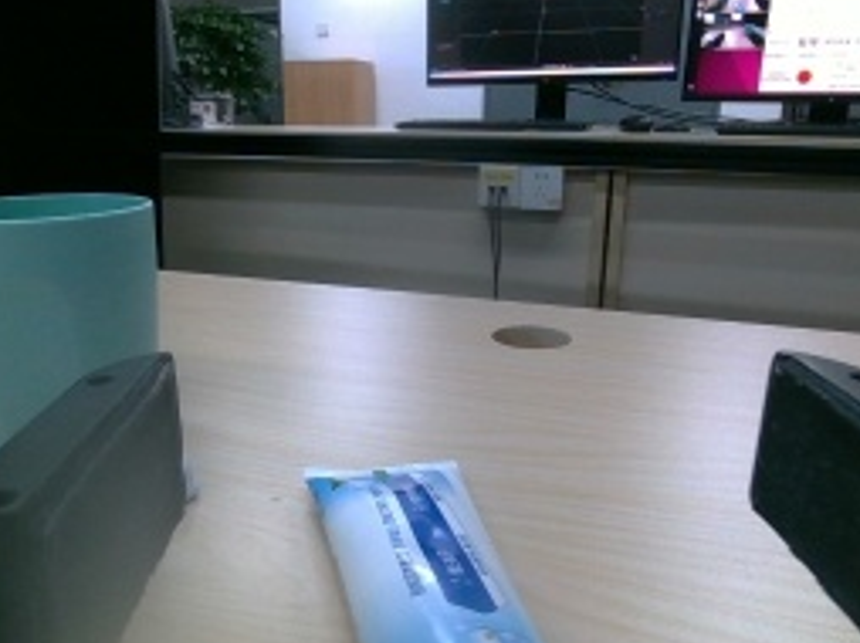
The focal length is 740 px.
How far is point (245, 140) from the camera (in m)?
1.571
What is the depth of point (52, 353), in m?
0.270
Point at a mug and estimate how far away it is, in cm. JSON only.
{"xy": [35, 309], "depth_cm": 26.1}
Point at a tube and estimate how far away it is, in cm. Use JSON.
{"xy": [445, 600], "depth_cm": 16.6}
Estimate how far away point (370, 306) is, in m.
0.533
